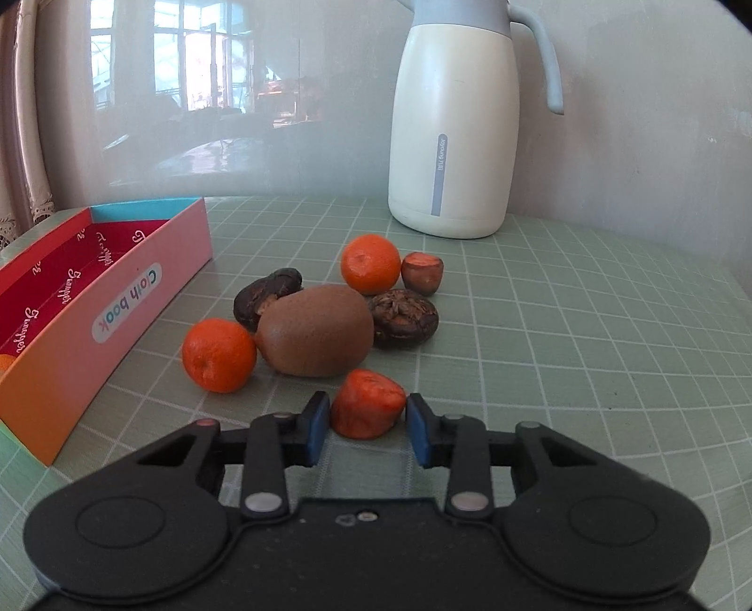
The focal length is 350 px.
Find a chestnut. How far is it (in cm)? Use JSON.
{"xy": [422, 278], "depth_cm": 23.0}
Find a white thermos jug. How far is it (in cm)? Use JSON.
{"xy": [454, 137], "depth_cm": 26.3}
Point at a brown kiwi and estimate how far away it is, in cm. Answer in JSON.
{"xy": [315, 332], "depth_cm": 15.9}
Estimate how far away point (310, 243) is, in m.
0.309
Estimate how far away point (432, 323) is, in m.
0.195
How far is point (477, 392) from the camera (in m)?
0.175
